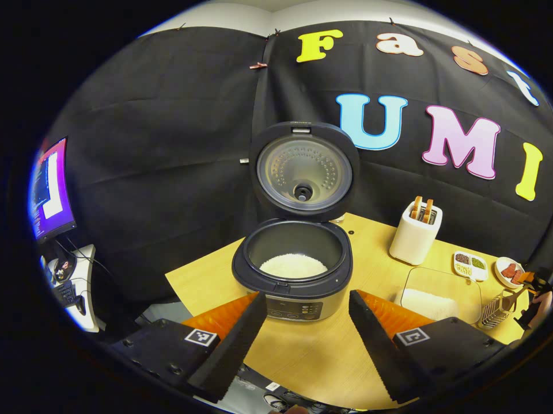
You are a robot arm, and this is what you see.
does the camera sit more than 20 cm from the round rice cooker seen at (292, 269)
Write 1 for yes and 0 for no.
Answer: 1
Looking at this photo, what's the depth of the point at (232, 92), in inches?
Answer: Approximately 33.0 in
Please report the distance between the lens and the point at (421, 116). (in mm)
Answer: Approximately 477 mm
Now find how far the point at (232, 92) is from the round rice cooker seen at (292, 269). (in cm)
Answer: Approximately 105.3 cm
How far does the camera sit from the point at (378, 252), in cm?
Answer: Approximately 51.9 cm
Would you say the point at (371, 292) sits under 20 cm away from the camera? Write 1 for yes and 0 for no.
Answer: 0
